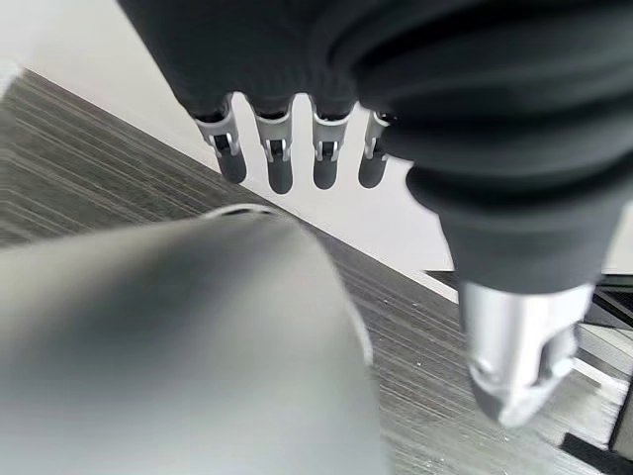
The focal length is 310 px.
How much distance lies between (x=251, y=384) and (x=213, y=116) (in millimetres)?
98

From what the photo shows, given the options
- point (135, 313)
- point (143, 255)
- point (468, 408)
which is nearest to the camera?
point (135, 313)

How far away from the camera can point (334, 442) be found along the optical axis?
0.110 meters

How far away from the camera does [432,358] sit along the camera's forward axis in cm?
70.8

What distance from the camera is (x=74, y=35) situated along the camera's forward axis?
0.339 meters

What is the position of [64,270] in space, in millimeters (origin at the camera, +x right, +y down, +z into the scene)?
(-104, 7, 124)

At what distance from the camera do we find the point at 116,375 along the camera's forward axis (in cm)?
8.7

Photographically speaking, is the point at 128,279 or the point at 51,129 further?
the point at 51,129

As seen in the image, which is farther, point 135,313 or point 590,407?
point 590,407

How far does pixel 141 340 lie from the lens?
9.8cm

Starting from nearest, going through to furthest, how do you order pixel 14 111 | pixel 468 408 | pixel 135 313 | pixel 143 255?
pixel 135 313 < pixel 143 255 < pixel 14 111 < pixel 468 408

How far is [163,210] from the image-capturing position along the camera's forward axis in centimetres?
59.4

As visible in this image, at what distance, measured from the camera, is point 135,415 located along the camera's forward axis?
0.081m

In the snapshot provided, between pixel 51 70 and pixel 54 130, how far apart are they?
10.5cm

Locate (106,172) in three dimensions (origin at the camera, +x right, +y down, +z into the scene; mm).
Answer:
(-402, -153, 576)

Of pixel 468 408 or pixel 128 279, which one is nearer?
pixel 128 279

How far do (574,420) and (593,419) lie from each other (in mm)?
66

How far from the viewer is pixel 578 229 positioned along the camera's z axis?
0.149ft

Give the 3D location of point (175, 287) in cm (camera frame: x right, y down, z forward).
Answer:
(-5.7, 1.3, 12.1)

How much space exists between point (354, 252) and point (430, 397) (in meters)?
0.377

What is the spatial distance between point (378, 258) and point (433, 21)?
0.643 metres

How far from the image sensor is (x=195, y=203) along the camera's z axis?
60.7 cm

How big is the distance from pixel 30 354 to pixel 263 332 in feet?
0.223
